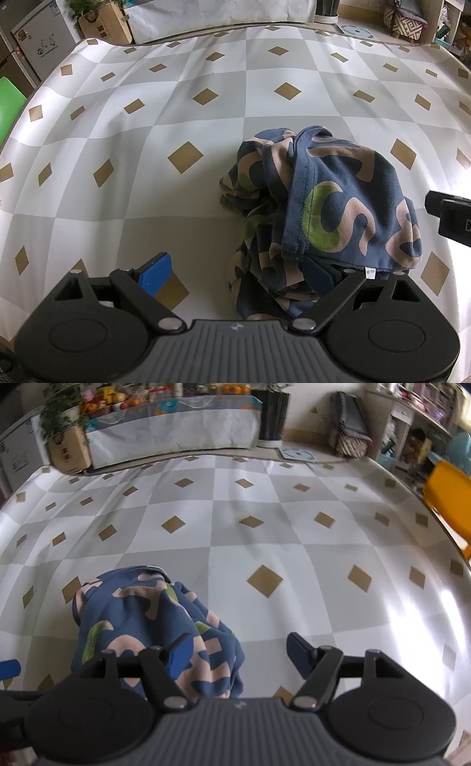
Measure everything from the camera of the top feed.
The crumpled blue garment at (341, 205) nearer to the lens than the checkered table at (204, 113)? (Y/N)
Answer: Y
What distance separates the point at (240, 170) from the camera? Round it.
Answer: 22cm
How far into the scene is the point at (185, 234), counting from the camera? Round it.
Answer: 27cm
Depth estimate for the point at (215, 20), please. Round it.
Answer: 119cm
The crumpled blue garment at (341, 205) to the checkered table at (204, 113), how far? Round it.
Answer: 33cm
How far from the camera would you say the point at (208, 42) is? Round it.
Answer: 62cm
